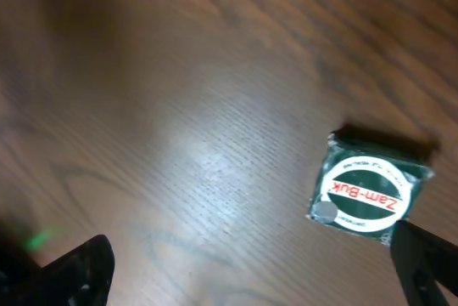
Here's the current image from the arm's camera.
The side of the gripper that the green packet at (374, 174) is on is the right.
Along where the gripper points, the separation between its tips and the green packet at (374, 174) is 0.09 m.
